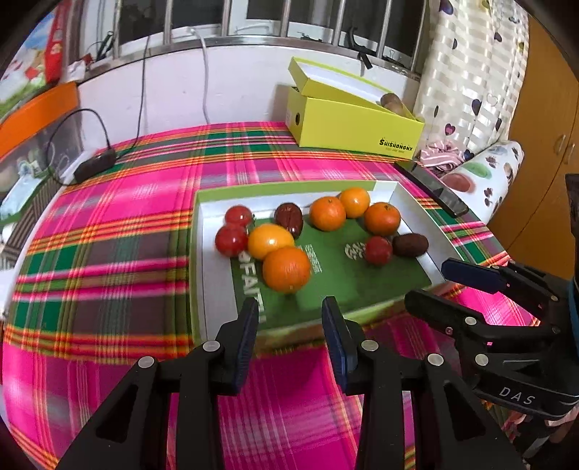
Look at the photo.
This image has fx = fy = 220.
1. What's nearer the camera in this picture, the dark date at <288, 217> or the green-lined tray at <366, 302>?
green-lined tray
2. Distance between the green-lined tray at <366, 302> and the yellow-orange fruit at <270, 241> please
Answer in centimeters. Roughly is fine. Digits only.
9
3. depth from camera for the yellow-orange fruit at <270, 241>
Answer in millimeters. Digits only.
175
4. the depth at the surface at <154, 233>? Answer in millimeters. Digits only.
205
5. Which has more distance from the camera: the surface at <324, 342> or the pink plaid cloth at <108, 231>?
pink plaid cloth at <108, 231>
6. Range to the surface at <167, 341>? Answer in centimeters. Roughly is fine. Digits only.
14
